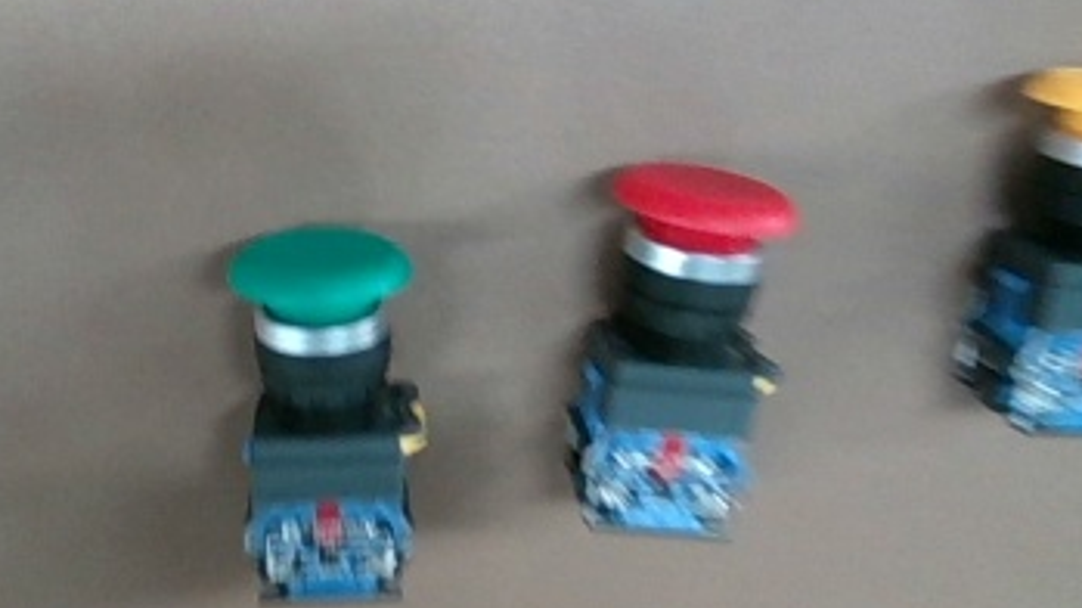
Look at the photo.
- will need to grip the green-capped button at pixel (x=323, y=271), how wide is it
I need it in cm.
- About 3.7 centimeters.
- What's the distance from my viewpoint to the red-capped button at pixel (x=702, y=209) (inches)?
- About 9.5 inches.
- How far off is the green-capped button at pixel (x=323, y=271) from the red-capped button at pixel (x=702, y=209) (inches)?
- About 3.0 inches.
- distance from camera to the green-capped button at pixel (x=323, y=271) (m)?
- About 0.246 meters.
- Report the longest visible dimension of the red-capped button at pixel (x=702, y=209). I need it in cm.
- About 3.7 centimeters.
